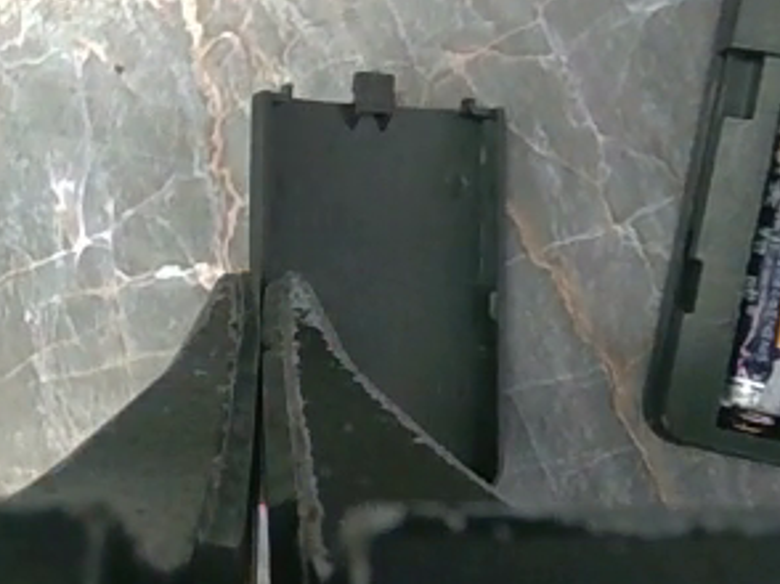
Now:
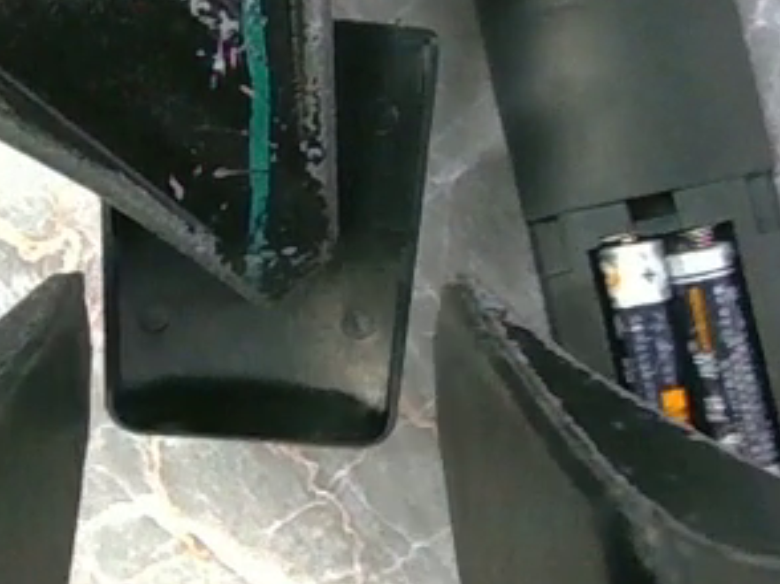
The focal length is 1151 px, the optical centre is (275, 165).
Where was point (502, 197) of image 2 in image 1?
[697, 43]
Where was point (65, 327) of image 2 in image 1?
on the gripper
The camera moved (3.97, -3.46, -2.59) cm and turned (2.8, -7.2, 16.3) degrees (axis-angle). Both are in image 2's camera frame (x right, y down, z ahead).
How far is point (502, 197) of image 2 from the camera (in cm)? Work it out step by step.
Match in image 1: (697, 43)
Lens distortion: small
Without the rotation = (697, 43) rotated by (-2.8, 7.2, -16.3) degrees = (818, -46)
Parallax in x = 818 − 502 = 316 px
Pixels from centre = 818 − 275 = 543 px
Depth = (focal length × move right − pixels from centre × move ahead) ÷ parallax = (1151 × 3.97 − 543 × (-2.59)) ÷ 316 = (4569.47 − (-1406.37)) ÷ 316 = 5975.84 ÷ 316 = 18.9 cm
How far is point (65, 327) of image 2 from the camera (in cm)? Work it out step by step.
Match in image 1: it moves with the camera, so can't triangulate
Estimated depth ≈ 12.5 cm
